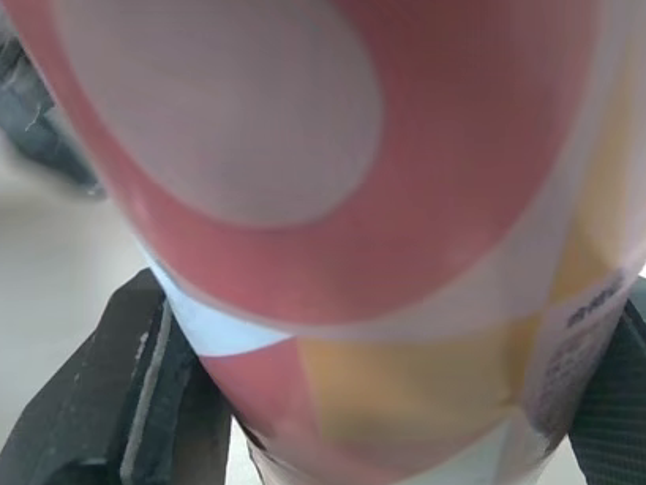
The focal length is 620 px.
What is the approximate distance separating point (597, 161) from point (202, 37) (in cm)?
3.3

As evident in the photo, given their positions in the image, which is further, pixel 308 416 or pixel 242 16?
pixel 308 416

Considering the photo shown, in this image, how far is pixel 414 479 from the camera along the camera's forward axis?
6.6 cm

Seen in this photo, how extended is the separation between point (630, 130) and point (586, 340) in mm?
21

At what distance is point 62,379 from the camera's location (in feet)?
0.201

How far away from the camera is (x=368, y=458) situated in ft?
0.209

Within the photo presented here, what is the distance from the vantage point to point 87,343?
0.212ft

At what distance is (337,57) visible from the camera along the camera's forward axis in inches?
1.60

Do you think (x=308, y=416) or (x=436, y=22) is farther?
(x=308, y=416)

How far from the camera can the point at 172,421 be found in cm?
5.9

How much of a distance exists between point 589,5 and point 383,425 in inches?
1.58

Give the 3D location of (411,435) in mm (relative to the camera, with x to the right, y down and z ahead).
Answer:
(9, 19, 60)

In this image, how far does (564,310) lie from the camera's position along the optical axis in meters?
0.054

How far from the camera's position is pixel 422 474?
0.216 feet

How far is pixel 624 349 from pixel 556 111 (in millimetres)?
34

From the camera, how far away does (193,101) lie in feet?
0.148

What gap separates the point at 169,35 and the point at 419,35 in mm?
17

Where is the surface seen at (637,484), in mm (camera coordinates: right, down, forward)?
(33, 26, 66)

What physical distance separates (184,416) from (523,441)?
3.6 centimetres

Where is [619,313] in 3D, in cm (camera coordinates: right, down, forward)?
(3.1, 0.7, 6.3)
